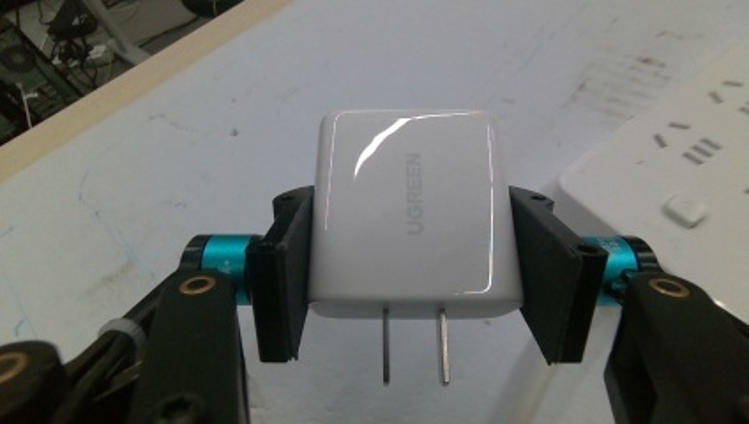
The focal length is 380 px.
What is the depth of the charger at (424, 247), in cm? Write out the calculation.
Real size ≈ 5.0 cm
Edges: (313, 247), (514, 247)
Size in the image = 514 - 313 = 201 px
Depth = focal length · real size / size in the image = 380 · 5.0 / 201 = 9.5 cm
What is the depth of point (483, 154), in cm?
10.8
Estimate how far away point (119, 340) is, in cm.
6.5
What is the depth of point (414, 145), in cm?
11.0
